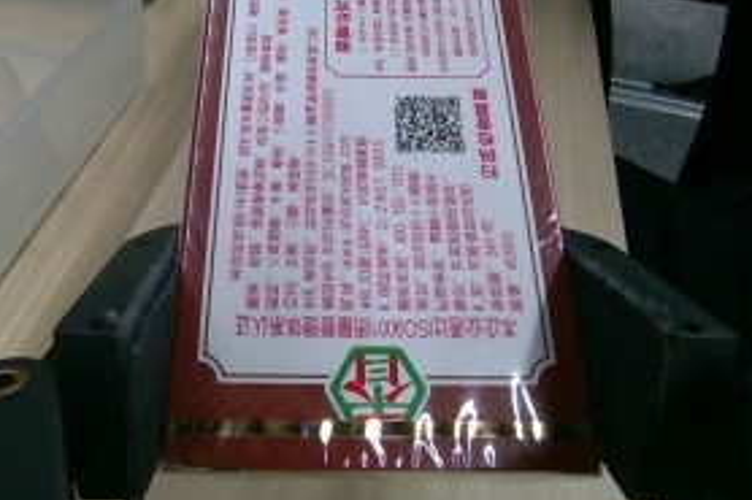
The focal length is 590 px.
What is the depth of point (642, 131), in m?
1.144
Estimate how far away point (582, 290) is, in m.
0.076
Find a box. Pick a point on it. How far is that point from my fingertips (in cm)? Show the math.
Where the fingertips would meet: at (361, 269), depth ≈ 11.4 cm
Box: at (377, 341), depth ≈ 7.5 cm
Forward = object depth − fingertip depth = 7.5 − 11.4 = -3.9 cm
Right of the fingertips ≈ -0.1 cm
Down from the fingertips ≈ 0.7 cm
Distance = √(forward² + right² + down²) = √((-3.9)² + (-0.1)² + 0.7²) = 4.0 cm
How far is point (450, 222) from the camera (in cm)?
8.2
